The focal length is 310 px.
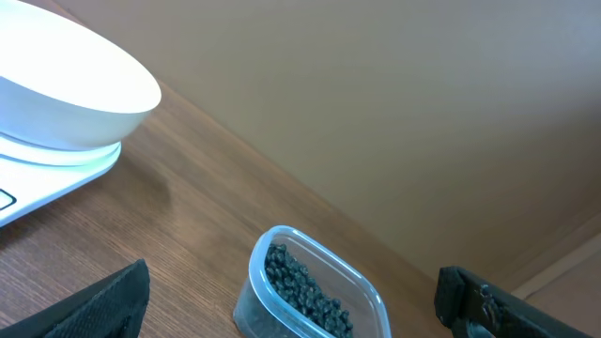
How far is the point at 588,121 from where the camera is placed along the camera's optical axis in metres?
0.539

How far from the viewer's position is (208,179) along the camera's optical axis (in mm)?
445

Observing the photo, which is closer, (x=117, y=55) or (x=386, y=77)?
(x=117, y=55)

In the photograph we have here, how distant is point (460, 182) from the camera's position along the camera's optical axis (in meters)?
0.608

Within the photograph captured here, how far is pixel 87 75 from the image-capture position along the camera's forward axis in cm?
34.3

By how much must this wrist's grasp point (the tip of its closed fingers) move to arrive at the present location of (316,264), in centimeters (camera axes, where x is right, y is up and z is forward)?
(2.2, -7.3, 24.8)

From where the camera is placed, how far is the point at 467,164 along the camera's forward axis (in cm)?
59.4

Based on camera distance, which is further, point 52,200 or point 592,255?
point 592,255

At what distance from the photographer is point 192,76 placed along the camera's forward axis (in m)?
0.600

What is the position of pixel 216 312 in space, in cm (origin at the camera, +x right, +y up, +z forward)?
(-7.7, -13.7, 28.8)

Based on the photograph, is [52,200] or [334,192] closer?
[52,200]

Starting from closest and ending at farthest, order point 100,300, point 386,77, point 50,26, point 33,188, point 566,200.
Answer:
point 100,300
point 33,188
point 50,26
point 386,77
point 566,200

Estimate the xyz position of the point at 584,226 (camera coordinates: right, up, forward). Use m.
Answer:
(0.577, -0.117, 0.607)

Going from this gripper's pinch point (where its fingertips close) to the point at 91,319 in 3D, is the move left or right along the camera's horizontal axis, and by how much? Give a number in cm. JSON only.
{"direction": "left", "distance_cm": 4.7}

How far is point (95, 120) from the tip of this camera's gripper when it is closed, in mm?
235

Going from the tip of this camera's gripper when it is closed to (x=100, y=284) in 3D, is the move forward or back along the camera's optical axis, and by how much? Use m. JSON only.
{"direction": "back", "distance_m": 0.020}

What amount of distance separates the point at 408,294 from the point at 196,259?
0.413 meters

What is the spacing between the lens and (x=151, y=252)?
29.4 centimetres

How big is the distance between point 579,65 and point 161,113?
2.328 feet

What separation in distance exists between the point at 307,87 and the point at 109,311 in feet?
1.782

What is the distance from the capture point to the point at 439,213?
637 millimetres

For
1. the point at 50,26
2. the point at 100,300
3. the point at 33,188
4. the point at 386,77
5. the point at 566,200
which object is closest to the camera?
the point at 100,300

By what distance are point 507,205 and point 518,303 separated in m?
0.663

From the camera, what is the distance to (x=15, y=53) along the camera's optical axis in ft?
0.978

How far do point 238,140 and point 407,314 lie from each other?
0.436 m

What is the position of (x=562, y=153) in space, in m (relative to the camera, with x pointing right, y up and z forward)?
(0.497, 0.028, 0.564)

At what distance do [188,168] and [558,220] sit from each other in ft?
2.338
